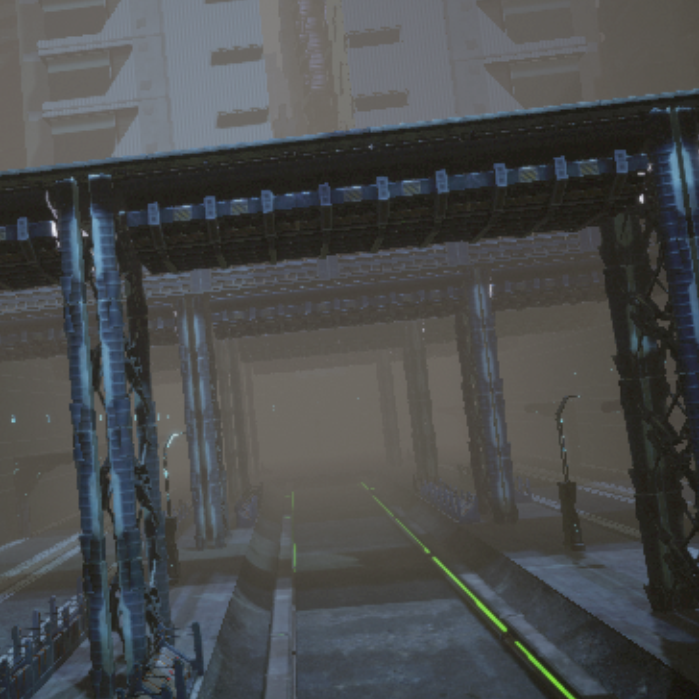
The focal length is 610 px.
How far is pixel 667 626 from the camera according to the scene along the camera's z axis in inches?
628

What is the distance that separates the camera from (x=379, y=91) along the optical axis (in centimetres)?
5736

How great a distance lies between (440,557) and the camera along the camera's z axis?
83.1ft

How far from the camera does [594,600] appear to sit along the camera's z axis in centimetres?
1818

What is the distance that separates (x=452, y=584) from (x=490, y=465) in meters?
7.27

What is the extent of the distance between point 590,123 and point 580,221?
2716 millimetres

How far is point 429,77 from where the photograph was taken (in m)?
57.9

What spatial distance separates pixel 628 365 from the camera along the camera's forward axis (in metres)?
17.4

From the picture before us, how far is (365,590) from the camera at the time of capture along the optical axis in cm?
2383

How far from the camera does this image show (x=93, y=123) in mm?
55271

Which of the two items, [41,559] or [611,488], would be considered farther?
[611,488]

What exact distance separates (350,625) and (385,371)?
40283mm

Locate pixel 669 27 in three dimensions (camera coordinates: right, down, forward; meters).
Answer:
(27.39, -28.14, 60.21)

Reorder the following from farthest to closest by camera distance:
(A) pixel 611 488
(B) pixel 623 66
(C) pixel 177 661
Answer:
(B) pixel 623 66
(A) pixel 611 488
(C) pixel 177 661

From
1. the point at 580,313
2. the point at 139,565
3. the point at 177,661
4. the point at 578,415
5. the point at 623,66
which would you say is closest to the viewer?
the point at 177,661

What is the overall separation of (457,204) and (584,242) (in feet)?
56.7

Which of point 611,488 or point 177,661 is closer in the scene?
point 177,661

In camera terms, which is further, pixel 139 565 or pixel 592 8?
pixel 592 8

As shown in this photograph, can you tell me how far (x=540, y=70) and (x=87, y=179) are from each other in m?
54.9

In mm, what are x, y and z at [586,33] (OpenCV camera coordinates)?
(21520, -29468, 62968)

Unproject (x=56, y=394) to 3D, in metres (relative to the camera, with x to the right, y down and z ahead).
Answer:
(-21.79, 3.38, 42.67)

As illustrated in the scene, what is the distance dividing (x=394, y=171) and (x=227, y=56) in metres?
49.5

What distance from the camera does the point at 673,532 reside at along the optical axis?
671 inches
